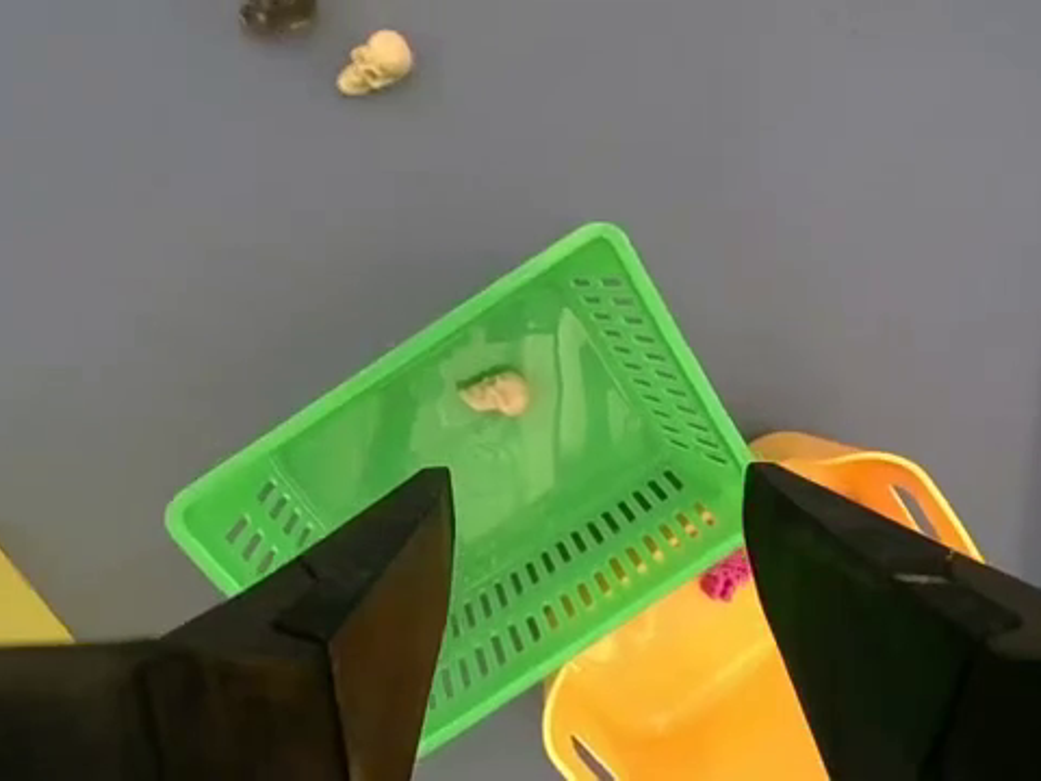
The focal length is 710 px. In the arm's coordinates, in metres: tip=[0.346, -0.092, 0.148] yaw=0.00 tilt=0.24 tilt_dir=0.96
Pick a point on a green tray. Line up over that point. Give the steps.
Green tray: at (593, 480)
Going straight down, the gripper lands at: (505, 373)
Offset right in the picture ≈ 0.035 m
Offset up in the picture ≈ -0.044 m
Picture right, in the arm's axes = (cos(yaw), sin(yaw)) = (cos(0.00), sin(0.00)) = (1.000, 0.000)
Picture up, in the arm's axes = (-sin(yaw), cos(yaw)) = (0.000, 1.000)
Move = offset right × picture right + offset up × picture up = 0.035 × (1.000, 0.000) + (-0.044) × (0.000, 1.000) = (0.035, -0.044) m
Target = tip + move = (0.346, -0.092) + (0.035, -0.044) = (0.381, -0.136) m
Length of the move = √(0.035² + (-0.044)²) = 0.056 m
Already lined up (within 0.02 m)? 0.056 ≥ 0.02, so no
